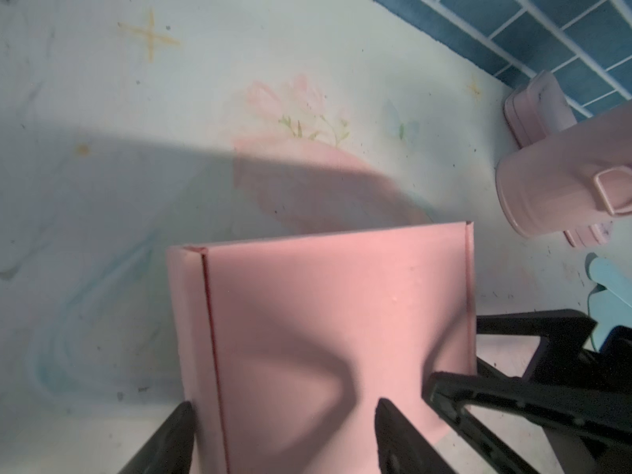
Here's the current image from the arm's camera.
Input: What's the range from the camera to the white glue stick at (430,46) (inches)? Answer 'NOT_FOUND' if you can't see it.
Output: NOT_FOUND
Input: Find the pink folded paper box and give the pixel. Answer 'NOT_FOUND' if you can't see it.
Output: (324,320)
